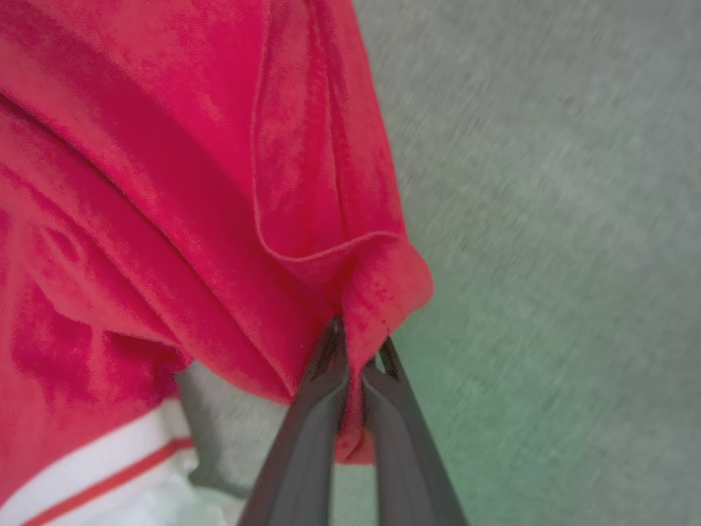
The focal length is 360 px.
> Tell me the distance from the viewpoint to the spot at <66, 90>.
0.097 m
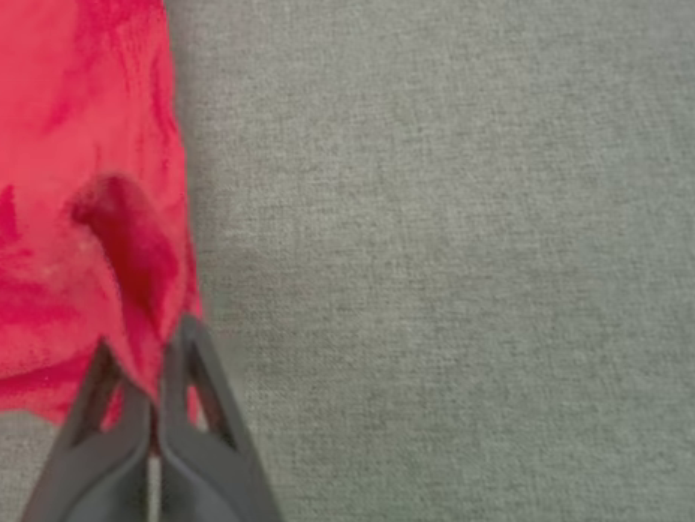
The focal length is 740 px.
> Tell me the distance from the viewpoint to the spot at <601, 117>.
0.241 m
